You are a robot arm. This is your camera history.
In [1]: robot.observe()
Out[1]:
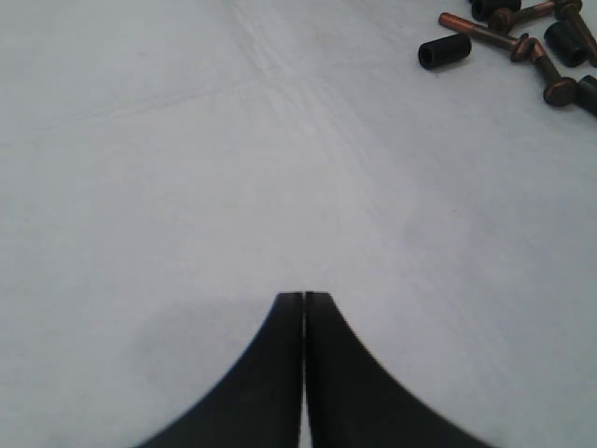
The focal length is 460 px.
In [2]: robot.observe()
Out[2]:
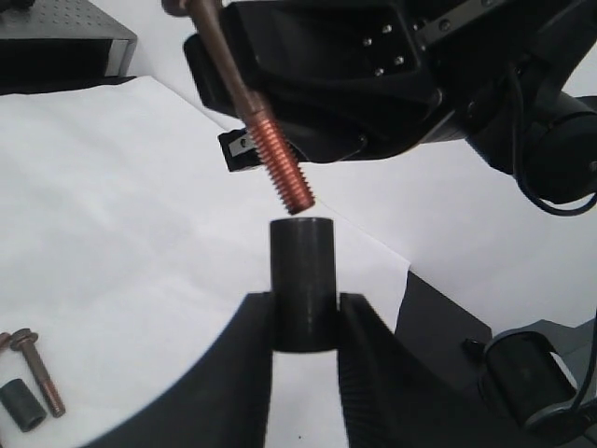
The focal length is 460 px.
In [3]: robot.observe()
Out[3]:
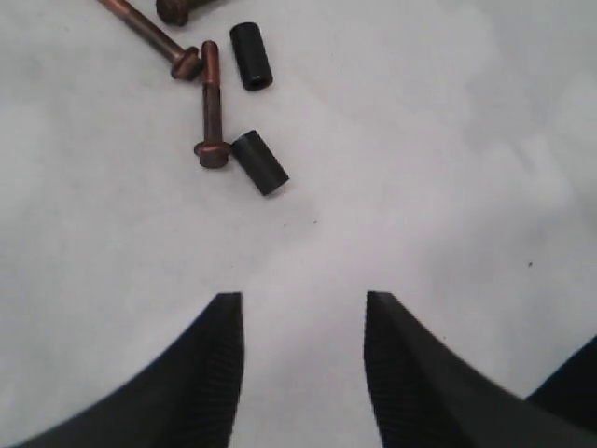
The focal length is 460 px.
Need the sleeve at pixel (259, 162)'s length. Roughly 1.4 in
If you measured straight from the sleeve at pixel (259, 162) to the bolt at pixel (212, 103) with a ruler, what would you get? Roughly 1.7 in
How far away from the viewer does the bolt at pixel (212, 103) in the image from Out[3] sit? Roughly 10.3 in
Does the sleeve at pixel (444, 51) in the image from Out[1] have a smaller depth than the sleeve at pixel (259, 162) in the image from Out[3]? No
